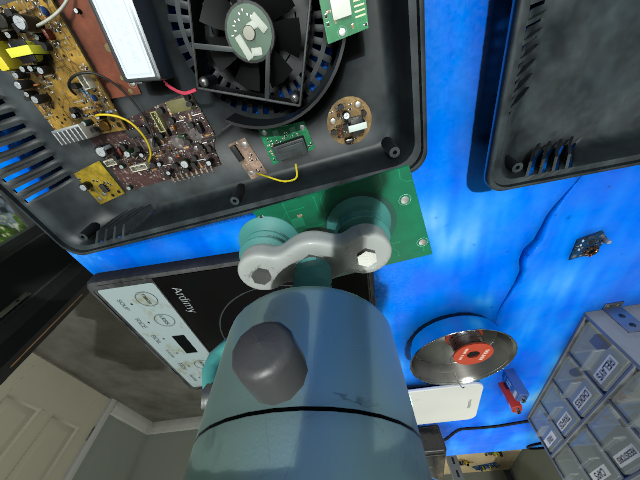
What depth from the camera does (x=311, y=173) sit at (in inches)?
9.01

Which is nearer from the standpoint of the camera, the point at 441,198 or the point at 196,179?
the point at 196,179

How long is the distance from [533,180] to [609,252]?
209 mm

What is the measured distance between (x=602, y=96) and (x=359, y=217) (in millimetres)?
252

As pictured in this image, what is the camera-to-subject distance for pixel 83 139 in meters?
0.20

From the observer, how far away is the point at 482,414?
1.942 feet

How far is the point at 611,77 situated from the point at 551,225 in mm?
140

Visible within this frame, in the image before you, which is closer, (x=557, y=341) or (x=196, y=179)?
(x=196, y=179)

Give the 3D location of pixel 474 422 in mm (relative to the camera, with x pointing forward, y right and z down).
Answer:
(620, 377, 445)

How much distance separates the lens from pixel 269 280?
0.379 feet

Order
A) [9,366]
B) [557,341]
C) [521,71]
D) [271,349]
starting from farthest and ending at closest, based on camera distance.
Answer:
[9,366] > [557,341] > [521,71] > [271,349]

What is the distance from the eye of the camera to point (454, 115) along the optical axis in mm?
218

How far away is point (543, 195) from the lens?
0.865ft

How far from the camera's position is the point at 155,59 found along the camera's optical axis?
16.9 cm

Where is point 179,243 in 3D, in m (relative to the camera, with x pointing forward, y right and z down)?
(0.294, -0.162, 0.004)

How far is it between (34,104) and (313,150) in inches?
8.84

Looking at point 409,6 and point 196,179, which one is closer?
point 409,6

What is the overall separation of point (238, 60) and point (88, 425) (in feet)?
9.59

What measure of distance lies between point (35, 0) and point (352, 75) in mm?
209

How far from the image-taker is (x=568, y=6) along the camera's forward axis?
172 mm

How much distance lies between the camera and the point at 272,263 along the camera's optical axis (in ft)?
0.37

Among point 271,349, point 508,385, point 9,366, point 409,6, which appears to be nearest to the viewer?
point 271,349

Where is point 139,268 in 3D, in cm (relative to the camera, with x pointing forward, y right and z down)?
(30.9, -21.9, 3.5)
